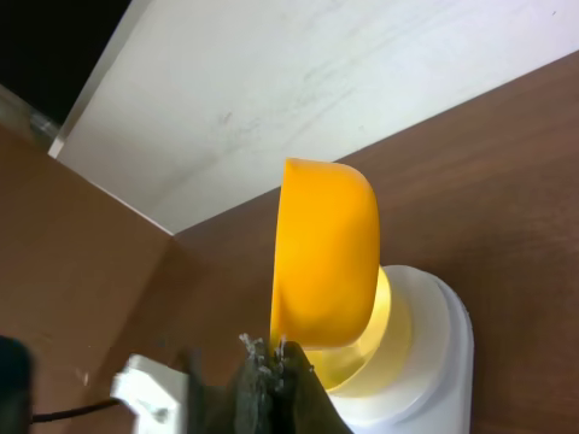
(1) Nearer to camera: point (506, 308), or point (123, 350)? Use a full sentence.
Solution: When point (506, 308) and point (123, 350) are compared by distance to the camera, the closer is point (506, 308).
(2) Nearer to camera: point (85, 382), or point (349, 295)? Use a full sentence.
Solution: When point (85, 382) and point (349, 295) are compared by distance to the camera, the closer is point (349, 295).
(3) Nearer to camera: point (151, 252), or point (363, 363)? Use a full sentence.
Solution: When point (151, 252) and point (363, 363) are compared by distance to the camera, the closer is point (363, 363).
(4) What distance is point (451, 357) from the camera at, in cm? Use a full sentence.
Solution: The depth at point (451, 357) is 28.7cm.
